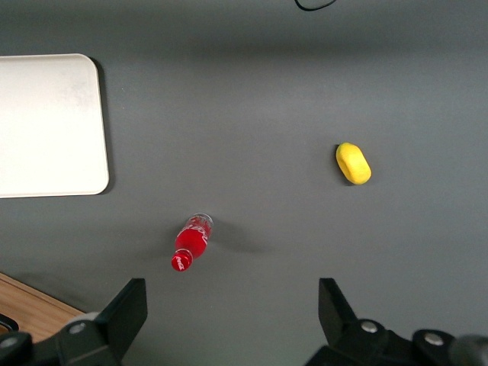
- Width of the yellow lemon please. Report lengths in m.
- Approximately 0.048 m.
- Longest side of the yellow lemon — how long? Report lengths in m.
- It's 0.087 m long.
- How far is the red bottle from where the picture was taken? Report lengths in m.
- Looks like 0.476 m.
